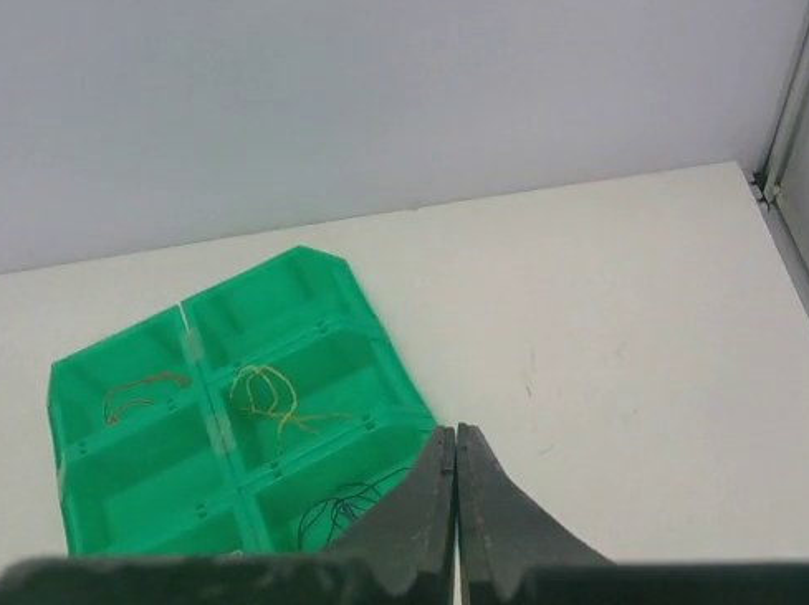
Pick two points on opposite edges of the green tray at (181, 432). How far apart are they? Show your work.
Actual size ≈ 34.3 cm
Edges: (63, 514), (396, 355)
Apparent size = √((396 − 63)² + (514 − 355)²) = 369 px
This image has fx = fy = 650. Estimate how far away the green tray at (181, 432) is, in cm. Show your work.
Distance = focal length × actual size / apparent size = 650 × 34.3 / 369 = 60.4 cm
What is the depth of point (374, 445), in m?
0.579
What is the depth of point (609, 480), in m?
0.588
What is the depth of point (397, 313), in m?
0.729
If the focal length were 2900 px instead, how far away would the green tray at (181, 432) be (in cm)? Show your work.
Distance = focal length × actual size / apparent size = 2900 × 34.3 / 369 = 269.6 cm
